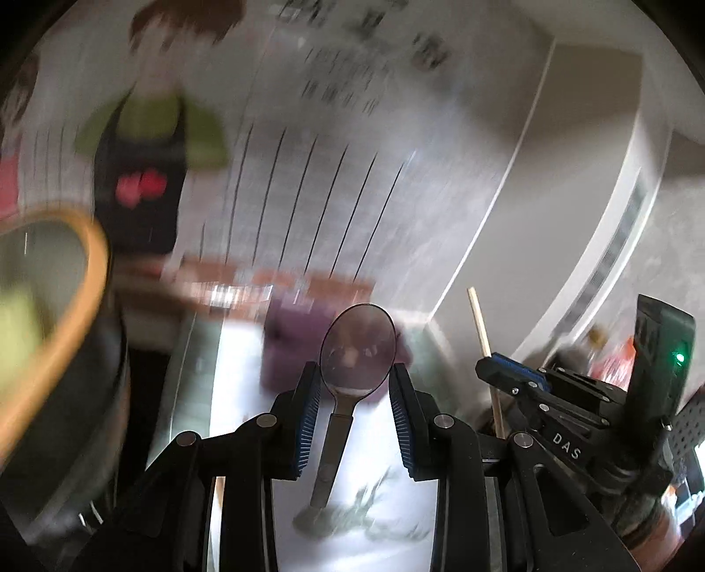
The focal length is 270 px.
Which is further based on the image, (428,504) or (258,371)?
(258,371)

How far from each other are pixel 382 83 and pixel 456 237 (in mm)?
278

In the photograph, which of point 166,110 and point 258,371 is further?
point 258,371

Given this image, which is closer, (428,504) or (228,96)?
(228,96)

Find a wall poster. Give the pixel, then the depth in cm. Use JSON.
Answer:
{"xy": [309, 154], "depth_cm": 30.5}

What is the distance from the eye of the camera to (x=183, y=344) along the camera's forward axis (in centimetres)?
33.7

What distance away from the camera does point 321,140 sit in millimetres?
297

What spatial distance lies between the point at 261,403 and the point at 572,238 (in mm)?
469

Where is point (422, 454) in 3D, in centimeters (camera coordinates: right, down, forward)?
(2.4, 5.4, 8.0)

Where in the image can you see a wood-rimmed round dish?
[66, 299]

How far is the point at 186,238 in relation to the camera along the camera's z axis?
0.33 metres

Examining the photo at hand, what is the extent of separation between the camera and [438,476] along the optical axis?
0.07 m

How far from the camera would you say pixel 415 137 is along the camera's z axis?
1.039 feet

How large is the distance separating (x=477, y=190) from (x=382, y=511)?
48.5cm

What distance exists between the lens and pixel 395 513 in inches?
9.98

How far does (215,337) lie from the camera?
385 millimetres

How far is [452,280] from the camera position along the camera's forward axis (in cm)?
49.1

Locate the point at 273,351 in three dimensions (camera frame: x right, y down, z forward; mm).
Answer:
(-91, 62, 294)

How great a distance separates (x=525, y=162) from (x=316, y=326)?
0.42 metres

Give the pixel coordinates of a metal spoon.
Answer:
(357, 348)
